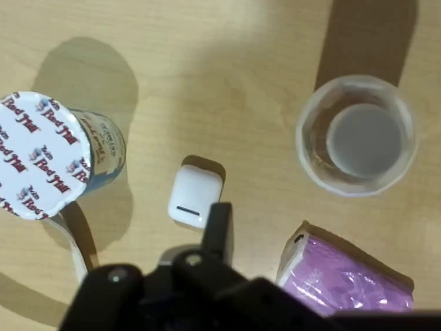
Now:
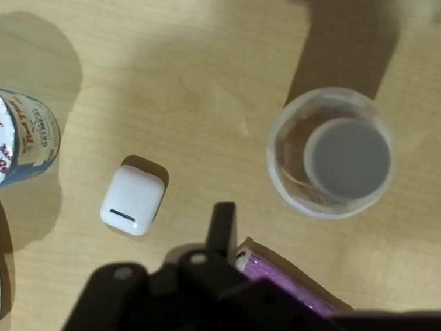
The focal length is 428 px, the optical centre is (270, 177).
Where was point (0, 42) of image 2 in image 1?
[64, 67]
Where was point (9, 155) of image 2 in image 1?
[87, 166]
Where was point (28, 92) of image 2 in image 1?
[93, 108]
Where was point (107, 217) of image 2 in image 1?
[174, 214]
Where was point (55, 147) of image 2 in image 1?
[122, 155]
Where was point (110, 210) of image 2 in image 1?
[177, 207]
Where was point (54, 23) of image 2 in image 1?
[108, 43]
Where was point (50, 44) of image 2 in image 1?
[107, 63]
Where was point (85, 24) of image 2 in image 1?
[135, 41]
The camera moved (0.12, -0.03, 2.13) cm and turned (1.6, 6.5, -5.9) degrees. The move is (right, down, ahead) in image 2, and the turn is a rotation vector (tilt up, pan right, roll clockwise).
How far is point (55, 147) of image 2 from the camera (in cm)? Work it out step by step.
Same point in image 1: (122, 155)
Lens distortion: small
Without the rotation = (122, 155) rotated by (-1.6, -6.5, 5.9) degrees = (68, 148)
Parallax in x = 68 - 55 = 13 px
Pixels from centre = 68 - 270 = -202 px
Depth = (focal length * move right - pixels from centre * move ahead) / parallax = (428 * 0.12 - (-202) * 2.13) / 13 = (51.36 - (-430.26)) / 13 = 481.62 / 13 = 37.0 cm
